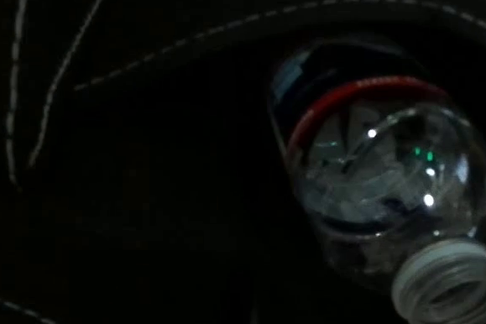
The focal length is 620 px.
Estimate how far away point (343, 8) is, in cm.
18.4
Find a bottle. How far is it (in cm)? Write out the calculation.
Location: (382, 147)
Edge pixels: (312, 223), (483, 144)
Apparent size = √((483 - 312)² + (223 - 144)²) = 188 px
True size ≈ 5.3 cm
Depth = focal length · true size / apparent size = 620 · 5.3 / 188 = 17.5 cm
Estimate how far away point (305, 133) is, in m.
0.176
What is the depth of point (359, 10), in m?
0.184
